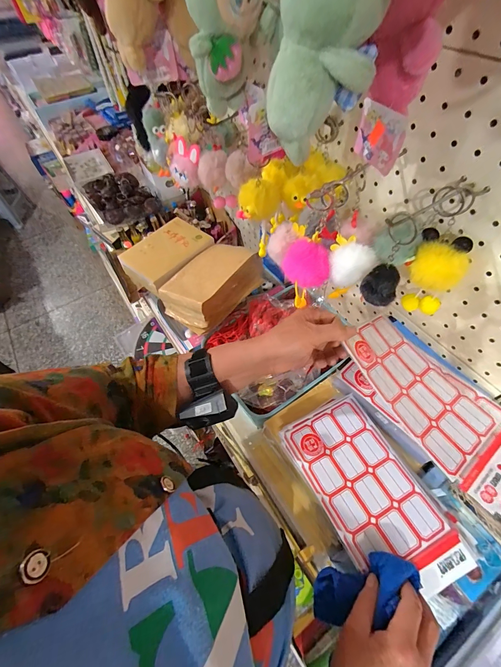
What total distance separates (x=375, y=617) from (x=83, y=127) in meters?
1.312

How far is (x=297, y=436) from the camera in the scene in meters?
0.452

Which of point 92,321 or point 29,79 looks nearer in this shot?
point 29,79

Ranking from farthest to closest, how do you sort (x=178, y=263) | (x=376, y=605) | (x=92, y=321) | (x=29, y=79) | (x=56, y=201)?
(x=56, y=201) → (x=92, y=321) → (x=29, y=79) → (x=178, y=263) → (x=376, y=605)

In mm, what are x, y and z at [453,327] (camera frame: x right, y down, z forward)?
(274, -8, 407)

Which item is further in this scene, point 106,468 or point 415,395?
point 415,395

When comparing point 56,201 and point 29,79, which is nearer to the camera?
point 29,79

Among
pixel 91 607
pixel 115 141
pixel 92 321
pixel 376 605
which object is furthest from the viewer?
pixel 92 321

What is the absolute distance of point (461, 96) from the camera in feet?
0.914

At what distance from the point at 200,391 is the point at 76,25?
3.769 feet

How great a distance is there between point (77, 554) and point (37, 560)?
0.023m

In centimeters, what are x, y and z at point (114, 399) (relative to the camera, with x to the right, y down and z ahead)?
(-15.4, 7.4, 34.2)

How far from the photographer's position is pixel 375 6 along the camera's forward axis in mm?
182

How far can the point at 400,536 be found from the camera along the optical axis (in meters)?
0.377

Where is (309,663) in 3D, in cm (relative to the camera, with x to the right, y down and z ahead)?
(9.9, 55.9, 51.0)

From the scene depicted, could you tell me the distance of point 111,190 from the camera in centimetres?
82.9

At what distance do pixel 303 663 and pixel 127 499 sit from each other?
562 millimetres

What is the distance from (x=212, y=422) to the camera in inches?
14.30

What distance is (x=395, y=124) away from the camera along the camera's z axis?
0.269 meters

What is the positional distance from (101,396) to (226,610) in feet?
0.726

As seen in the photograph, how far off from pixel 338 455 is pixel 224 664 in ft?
0.916

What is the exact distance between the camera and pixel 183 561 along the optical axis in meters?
0.229

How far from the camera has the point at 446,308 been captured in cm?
40.0
